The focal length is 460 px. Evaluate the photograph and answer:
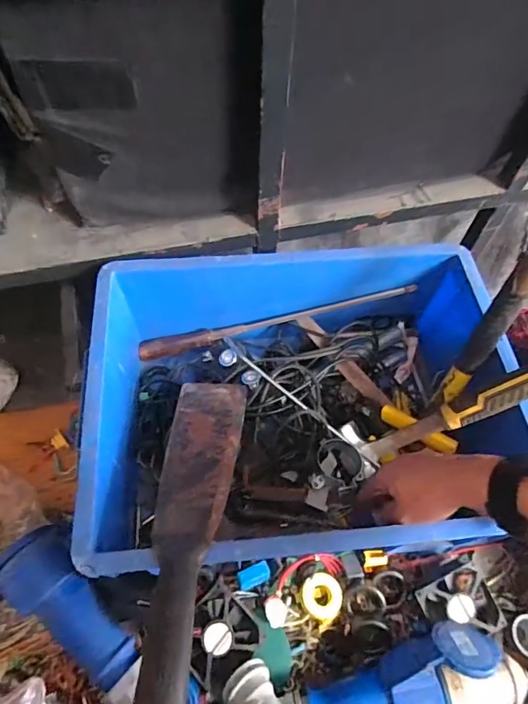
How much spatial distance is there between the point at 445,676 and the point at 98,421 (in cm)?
44.3

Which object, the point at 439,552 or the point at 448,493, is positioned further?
the point at 439,552

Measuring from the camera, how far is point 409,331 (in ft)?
2.406

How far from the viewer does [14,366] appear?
1153 mm

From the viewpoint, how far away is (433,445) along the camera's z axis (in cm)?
57.2

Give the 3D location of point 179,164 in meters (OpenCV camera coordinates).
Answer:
(-0.101, -0.226, 0.556)

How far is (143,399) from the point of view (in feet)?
2.175

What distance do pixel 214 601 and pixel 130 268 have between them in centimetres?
41.1

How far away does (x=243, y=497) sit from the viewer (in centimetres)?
60.5

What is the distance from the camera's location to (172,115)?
0.500 meters

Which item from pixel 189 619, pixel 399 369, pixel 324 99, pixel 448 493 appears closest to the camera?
pixel 189 619

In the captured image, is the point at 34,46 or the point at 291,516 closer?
the point at 34,46

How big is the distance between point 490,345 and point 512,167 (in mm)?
292

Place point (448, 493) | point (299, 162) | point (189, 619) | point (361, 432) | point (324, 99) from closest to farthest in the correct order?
point (189, 619)
point (448, 493)
point (324, 99)
point (299, 162)
point (361, 432)

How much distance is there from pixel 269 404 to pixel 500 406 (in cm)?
27.3

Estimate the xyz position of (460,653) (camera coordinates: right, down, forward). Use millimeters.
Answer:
(202, 310, 475)

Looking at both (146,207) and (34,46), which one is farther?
(146,207)

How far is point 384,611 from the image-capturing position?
53.9 centimetres

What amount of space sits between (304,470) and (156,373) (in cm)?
26.0

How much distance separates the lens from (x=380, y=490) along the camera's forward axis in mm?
458

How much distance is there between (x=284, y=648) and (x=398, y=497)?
243 mm

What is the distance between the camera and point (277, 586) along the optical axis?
0.553 metres

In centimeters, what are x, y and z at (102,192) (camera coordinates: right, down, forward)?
(-20.0, -19.7, 57.2)
